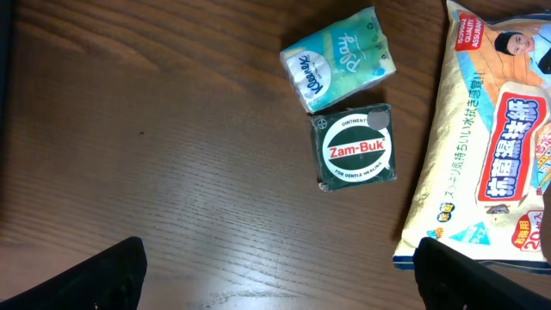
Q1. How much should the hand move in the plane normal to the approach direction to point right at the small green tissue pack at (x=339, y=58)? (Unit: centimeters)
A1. Go 4.5 cm to the right and 4.6 cm up.

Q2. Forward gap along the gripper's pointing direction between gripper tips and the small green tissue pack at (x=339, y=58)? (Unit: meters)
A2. 0.142 m more.

